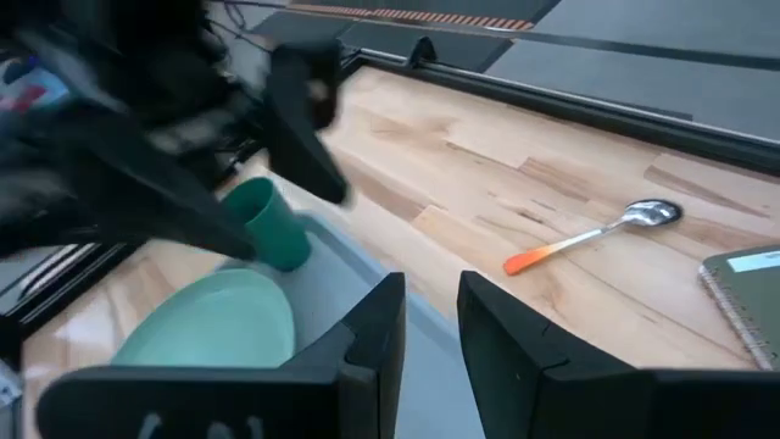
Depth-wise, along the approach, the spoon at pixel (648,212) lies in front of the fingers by 25.3 cm.
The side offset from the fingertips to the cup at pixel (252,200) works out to 18.4 cm left.
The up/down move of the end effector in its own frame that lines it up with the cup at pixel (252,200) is 8.9 cm down.
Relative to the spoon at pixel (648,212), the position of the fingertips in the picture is lower.
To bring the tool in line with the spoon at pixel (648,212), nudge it right.
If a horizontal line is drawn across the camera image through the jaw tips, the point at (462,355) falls below it.
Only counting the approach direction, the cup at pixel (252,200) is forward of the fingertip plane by 36.3 cm.
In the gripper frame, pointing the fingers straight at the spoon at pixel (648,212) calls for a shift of 22.9 cm right and 6.6 cm down.
